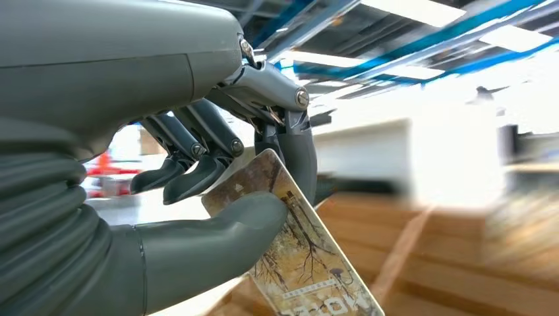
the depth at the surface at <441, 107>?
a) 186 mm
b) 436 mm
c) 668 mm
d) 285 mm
b) 436 mm

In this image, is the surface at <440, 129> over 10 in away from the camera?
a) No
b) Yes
b) Yes

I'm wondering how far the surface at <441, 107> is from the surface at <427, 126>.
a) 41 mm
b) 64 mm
a) 41 mm

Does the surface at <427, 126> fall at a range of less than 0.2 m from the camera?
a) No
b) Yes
a) No

